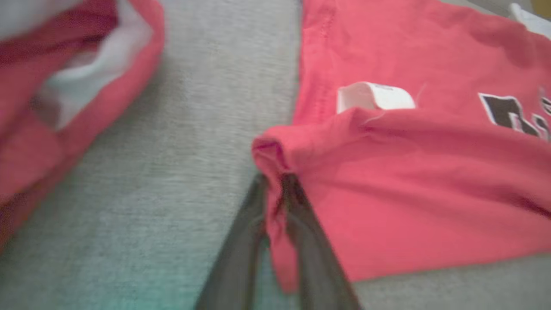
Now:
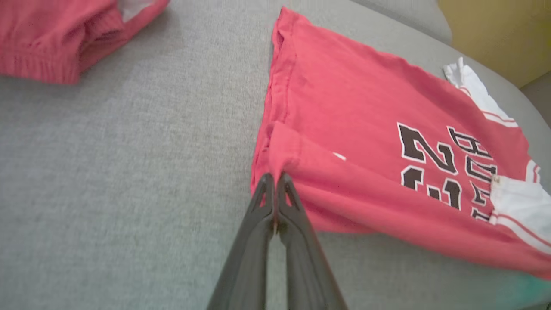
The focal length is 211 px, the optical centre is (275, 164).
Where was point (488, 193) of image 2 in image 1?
out of view
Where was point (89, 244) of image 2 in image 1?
out of view
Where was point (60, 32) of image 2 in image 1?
out of view
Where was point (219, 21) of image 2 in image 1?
[253, 68]
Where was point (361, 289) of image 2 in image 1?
out of view
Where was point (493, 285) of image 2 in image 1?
out of view
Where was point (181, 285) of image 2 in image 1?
out of view
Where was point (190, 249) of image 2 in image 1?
out of view
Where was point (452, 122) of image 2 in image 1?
out of view
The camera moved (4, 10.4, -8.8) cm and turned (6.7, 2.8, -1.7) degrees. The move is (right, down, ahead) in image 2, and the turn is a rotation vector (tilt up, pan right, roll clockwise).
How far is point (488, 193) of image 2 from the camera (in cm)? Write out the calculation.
Same point in image 1: out of view, so can't triangulate
Depth ≈ 23.5 cm
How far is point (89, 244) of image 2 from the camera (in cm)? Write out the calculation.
Same point in image 1: out of view, so can't triangulate
Depth ≈ 11.6 cm
